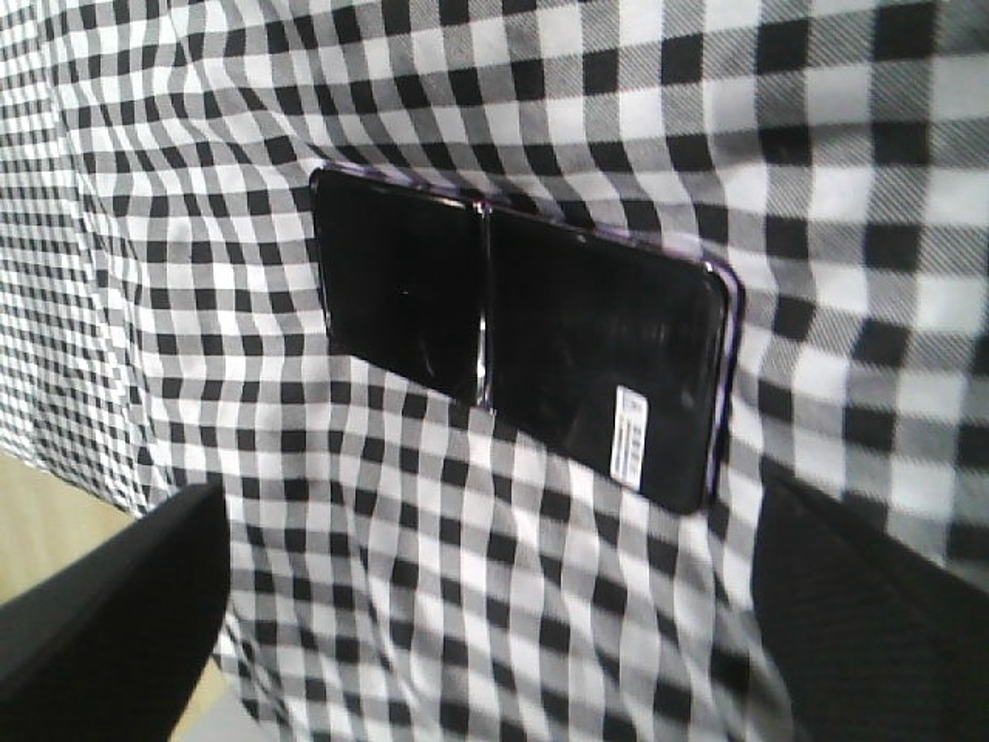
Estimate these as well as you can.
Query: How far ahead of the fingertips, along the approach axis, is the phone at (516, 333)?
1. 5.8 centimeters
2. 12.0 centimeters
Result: 2.
